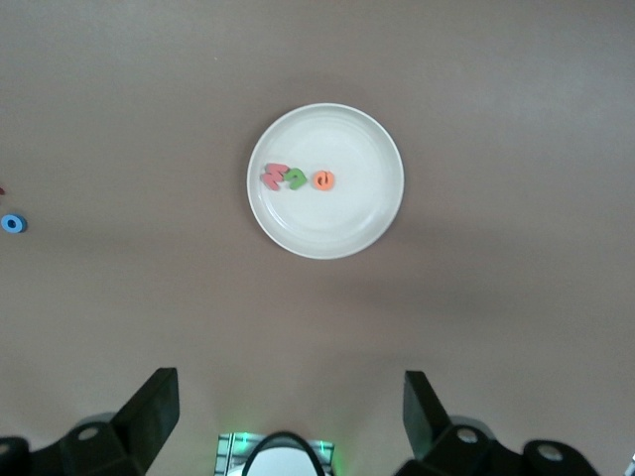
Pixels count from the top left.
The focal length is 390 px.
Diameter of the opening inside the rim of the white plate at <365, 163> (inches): 7.5
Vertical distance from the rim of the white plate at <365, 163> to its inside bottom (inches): 0.8
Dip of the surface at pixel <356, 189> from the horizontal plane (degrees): 1
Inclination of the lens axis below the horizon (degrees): 71
